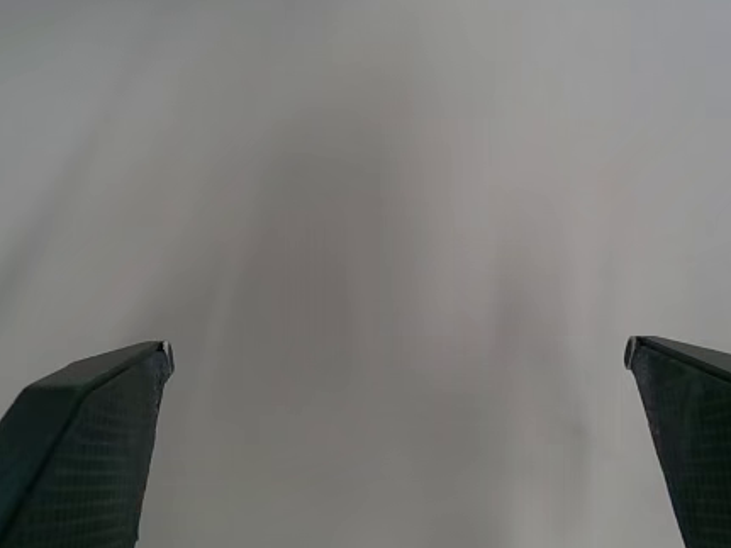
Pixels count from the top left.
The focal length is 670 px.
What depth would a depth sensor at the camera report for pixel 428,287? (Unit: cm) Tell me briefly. The camera is separated from pixel 428,287 by 17.0 cm.
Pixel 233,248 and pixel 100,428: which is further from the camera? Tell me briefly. As for pixel 233,248 and pixel 100,428, the farther away is pixel 233,248.
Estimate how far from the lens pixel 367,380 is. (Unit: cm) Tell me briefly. The distance between the lens and pixel 367,380 is 15.1 cm.
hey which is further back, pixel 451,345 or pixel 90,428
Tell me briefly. When pixel 451,345 and pixel 90,428 are compared by camera distance, the farther is pixel 451,345.
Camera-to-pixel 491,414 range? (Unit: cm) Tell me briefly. Along the camera's viewing axis, pixel 491,414 is 14.8 cm out.
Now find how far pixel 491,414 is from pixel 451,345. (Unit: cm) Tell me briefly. The distance of pixel 451,345 from pixel 491,414 is about 2.0 cm.
